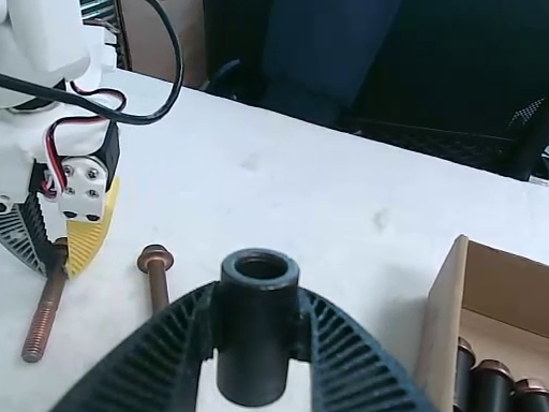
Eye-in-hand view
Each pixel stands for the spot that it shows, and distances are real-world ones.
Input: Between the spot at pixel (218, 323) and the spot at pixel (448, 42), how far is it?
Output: 19.9 inches
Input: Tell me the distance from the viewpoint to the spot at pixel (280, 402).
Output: 9.0 inches
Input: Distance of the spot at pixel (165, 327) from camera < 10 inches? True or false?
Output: True
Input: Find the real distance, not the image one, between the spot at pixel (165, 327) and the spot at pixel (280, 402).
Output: 5.6 inches
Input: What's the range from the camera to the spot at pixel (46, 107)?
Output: 7.8 inches
